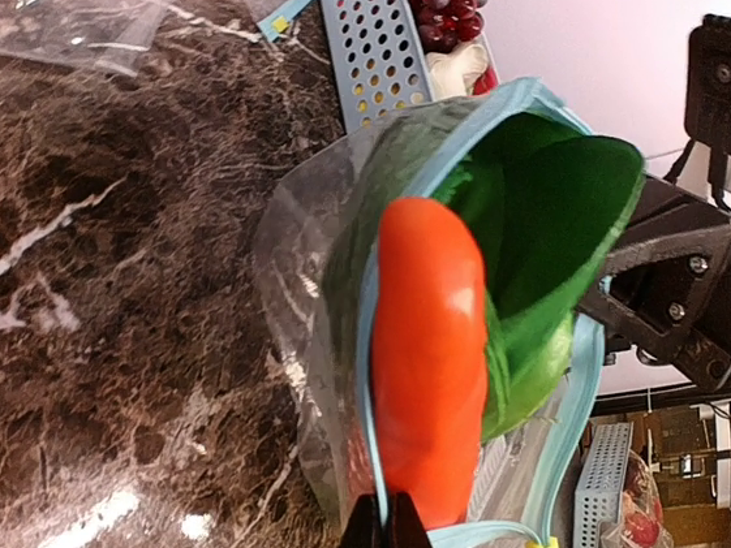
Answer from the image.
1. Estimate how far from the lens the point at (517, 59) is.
64.1 cm.
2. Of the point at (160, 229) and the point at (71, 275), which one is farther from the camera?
The point at (160, 229).
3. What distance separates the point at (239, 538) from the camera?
19.1 cm.
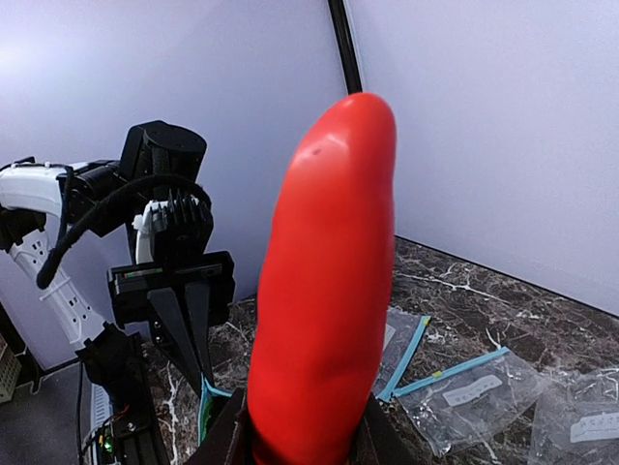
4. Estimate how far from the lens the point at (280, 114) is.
76.7 cm.
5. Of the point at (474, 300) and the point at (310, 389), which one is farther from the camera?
The point at (474, 300).
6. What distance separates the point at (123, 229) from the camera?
64.0 cm.
